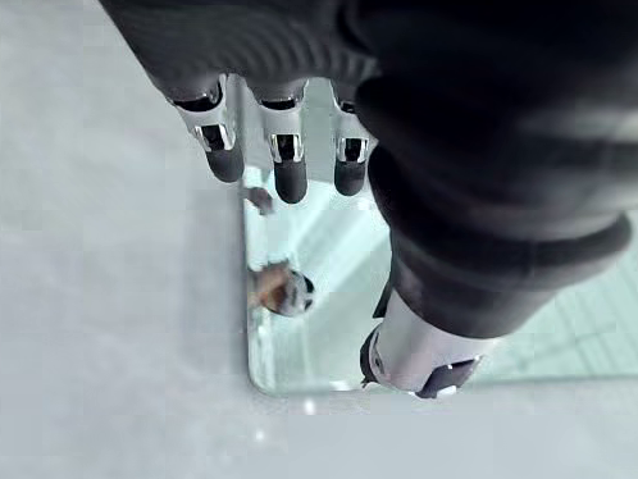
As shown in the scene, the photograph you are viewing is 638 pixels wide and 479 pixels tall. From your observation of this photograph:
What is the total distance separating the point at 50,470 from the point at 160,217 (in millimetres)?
145

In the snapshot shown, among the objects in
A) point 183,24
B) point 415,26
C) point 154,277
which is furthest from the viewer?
point 154,277

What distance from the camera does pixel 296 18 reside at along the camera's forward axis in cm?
6.4

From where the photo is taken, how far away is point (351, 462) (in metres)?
0.230

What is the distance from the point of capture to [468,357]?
0.097 metres

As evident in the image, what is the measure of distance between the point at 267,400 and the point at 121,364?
0.081 meters

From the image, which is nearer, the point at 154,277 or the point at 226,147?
the point at 226,147

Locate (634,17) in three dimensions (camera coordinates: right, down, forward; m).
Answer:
(0.033, -0.023, 0.039)

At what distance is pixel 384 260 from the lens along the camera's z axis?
312mm

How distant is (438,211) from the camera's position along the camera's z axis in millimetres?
66

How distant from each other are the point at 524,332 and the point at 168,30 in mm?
350

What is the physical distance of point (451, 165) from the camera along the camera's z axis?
57 millimetres

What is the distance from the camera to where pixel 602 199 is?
0.177 ft

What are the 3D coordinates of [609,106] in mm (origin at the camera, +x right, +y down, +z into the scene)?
(35, -16, 45)

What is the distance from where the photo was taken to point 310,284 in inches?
10.89

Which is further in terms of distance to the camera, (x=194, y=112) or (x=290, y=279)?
(x=290, y=279)

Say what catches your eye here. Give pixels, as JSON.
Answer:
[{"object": "mirror", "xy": [536, 334]}]

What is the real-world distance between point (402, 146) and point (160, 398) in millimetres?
198
